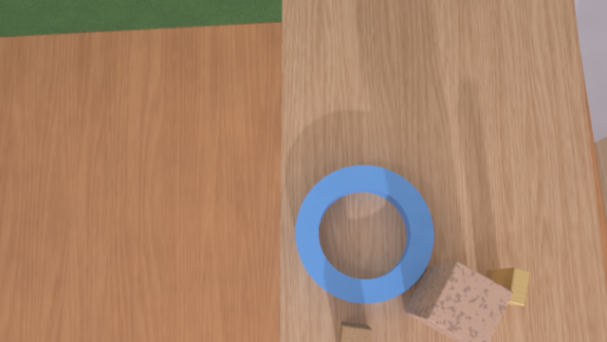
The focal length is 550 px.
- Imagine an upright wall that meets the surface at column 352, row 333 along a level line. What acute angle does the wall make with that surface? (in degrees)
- 90 degrees
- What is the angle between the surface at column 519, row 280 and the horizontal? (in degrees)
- 1 degree
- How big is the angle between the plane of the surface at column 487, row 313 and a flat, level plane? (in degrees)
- 0 degrees
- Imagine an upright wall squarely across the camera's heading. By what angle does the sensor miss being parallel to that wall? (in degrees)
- 78 degrees
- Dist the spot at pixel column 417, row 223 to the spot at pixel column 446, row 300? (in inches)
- 4.1 inches
